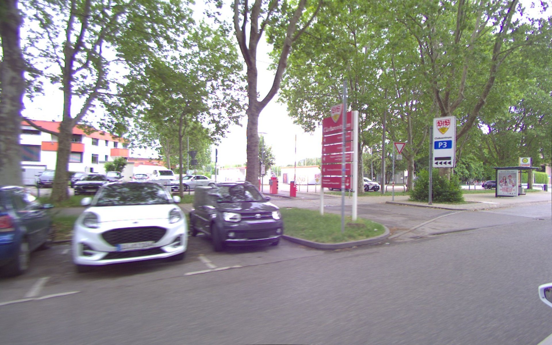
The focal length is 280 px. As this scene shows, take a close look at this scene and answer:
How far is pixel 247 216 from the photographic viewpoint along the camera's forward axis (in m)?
6.27

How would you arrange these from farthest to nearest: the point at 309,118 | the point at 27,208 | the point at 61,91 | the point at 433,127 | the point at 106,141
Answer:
the point at 106,141, the point at 309,118, the point at 433,127, the point at 61,91, the point at 27,208

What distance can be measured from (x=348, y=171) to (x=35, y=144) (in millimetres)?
45535

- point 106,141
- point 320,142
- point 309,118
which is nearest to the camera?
point 320,142

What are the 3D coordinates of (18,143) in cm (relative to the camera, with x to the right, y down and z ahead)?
(-703, -82, 767)

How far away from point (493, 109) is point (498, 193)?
8.92 meters

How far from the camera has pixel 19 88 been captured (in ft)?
24.9

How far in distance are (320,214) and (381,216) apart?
2.83 meters

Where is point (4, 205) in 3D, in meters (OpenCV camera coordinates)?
(-4.26, 0.47, 4.41)

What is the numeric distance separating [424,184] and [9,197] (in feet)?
65.1

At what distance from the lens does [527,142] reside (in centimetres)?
4027

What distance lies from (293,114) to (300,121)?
10.4 ft

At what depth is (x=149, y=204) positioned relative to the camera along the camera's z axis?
17.4ft

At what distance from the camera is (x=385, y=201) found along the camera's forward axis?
17244 mm

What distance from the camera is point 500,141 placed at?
38222 mm

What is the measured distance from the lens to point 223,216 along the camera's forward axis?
6.17 meters

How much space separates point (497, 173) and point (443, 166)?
29.3 ft

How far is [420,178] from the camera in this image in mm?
18815

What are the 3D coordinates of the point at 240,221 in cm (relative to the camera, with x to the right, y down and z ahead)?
(-81, 96, 606)

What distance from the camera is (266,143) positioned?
140ft

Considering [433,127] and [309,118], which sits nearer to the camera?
[433,127]

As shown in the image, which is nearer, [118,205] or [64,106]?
[118,205]
